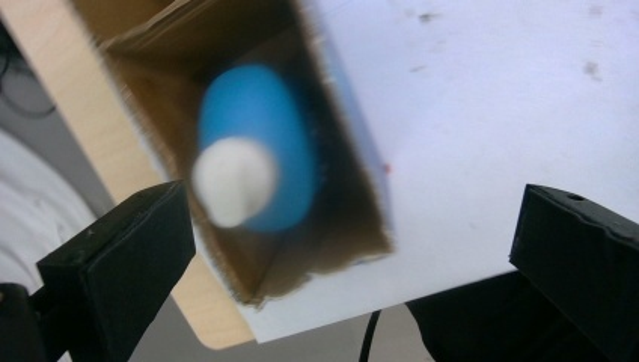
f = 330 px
What's the camera depth reading for the spot at pixel (461, 343) in m?
=> 0.483m
Is the bottle near (259, 151) nearer than 0.09m to the camera or not? True or false?
=> False
Which has more distance from the camera: the spot at pixel (377, 231) or the spot at pixel (538, 38)?
=> The spot at pixel (538, 38)
What's the camera's distance to the spot at pixel (39, 214) in m?
=> 1.144m
